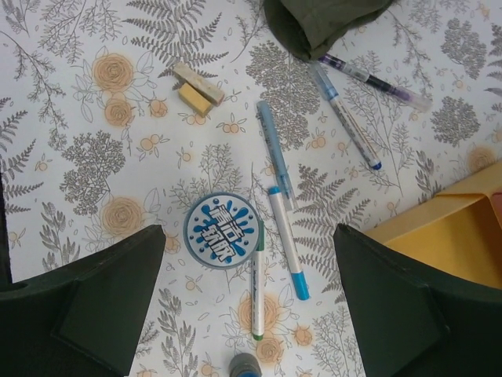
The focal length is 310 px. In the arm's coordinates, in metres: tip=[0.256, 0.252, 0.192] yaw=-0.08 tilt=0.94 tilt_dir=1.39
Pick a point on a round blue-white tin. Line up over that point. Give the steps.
Round blue-white tin: pixel (220, 227)
Spot straight below the gripper: (231, 223)
Offset right in the image ≈ -0.009 m
Offset up in the image ≈ -0.003 m
Image right, in the arm's axes = (cos(yaw), sin(yaw)) = (cos(-0.08), sin(-0.08)) = (0.997, -0.080)
Image up, in the arm's axes = (-sin(yaw), cos(yaw)) = (0.080, 0.997)
Move = offset right × image right + offset up × image up = -0.009 × (0.997, -0.080) + (-0.003) × (0.080, 0.997) = (-0.009, -0.002) m
New position = tip + move = (0.256, 0.252) + (-0.009, -0.002) = (0.247, 0.250) m
Length of the move = √((-0.009)² + (-0.002)²) = 0.009 m
Lined up to begin with (within 0.02 m)? 0.009 < 0.02, so yes
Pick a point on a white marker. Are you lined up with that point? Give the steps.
White marker: pixel (274, 192)
Spot straight below the gripper: (231, 223)
Offset right in the image ≈ 0.049 m
Offset up in the image ≈ 0.030 m
Image right, in the arm's axes = (cos(yaw), sin(yaw)) = (cos(-0.08), sin(-0.08)) = (0.997, -0.080)
Image up, in the arm's axes = (-sin(yaw), cos(yaw)) = (0.080, 0.997)
Move = offset right × image right + offset up × image up = 0.049 × (0.997, -0.080) + 0.030 × (0.080, 0.997) = (0.051, 0.026) m
New position = tip + move = (0.256, 0.252) + (0.051, 0.026) = (0.307, 0.278) m
Length of the move = √(0.051² + 0.026²) = 0.057 m
Lined up (within 0.02 m)? 0.057 ≥ 0.02, so no
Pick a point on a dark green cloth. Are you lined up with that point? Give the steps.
Dark green cloth: pixel (307, 27)
Spot straight below the gripper: (231, 223)
Offset right in the image ≈ 0.075 m
Offset up in the image ≈ 0.191 m
Image right, in the arm's axes = (cos(yaw), sin(yaw)) = (cos(-0.08), sin(-0.08)) = (0.997, -0.080)
Image up, in the arm's axes = (-sin(yaw), cos(yaw)) = (0.080, 0.997)
Move = offset right × image right + offset up × image up = 0.075 × (0.997, -0.080) + 0.191 × (0.080, 0.997) = (0.090, 0.184) m
New position = tip + move = (0.256, 0.252) + (0.090, 0.184) = (0.346, 0.436) m
Length of the move = √(0.090² + 0.184²) = 0.205 m
Lined up (within 0.02 m)? 0.205 ≥ 0.02, so no
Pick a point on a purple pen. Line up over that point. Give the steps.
Purple pen: pixel (422, 104)
Spot straight below the gripper: (231, 223)
Offset right in the image ≈ 0.219 m
Offset up in the image ≈ 0.133 m
Image right, in the arm's axes = (cos(yaw), sin(yaw)) = (cos(-0.08), sin(-0.08)) = (0.997, -0.080)
Image up, in the arm's axes = (-sin(yaw), cos(yaw)) = (0.080, 0.997)
Move = offset right × image right + offset up × image up = 0.219 × (0.997, -0.080) + 0.133 × (0.080, 0.997) = (0.229, 0.115) m
New position = tip + move = (0.256, 0.252) + (0.229, 0.115) = (0.485, 0.367) m
Length of the move = √(0.229² + 0.115²) = 0.256 m
Lined up to begin with (within 0.02 m)? 0.256 ≥ 0.02, so no
